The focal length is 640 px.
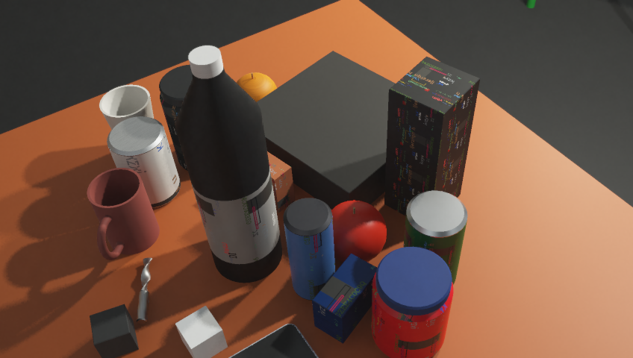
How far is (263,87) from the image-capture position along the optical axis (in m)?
0.95

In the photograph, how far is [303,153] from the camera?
854 mm

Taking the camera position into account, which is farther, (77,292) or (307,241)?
(77,292)

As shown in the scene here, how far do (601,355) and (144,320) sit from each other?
518mm

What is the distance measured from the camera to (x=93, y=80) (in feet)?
6.92

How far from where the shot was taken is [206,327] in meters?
0.70

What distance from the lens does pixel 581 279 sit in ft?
2.51

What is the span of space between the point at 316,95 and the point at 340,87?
39 mm

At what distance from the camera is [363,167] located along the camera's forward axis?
830 millimetres

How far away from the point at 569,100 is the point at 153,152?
1.49 metres

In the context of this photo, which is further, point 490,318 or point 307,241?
point 490,318

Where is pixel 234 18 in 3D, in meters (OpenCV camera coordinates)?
(-0.298, -0.586, 2.319)

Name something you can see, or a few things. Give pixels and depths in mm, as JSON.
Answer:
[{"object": "box", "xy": [331, 130], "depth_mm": 882}, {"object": "mug", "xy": [125, 218], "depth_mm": 777}, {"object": "bottle", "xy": [229, 170], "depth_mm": 642}, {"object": "can", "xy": [437, 226], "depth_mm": 678}]

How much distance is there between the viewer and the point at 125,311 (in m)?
0.72

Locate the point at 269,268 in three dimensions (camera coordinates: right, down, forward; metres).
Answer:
(-0.058, 0.111, 0.787)

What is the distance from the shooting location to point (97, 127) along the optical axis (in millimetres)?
1000

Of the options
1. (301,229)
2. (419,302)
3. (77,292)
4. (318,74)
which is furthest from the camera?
(318,74)

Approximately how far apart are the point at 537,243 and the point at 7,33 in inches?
85.05
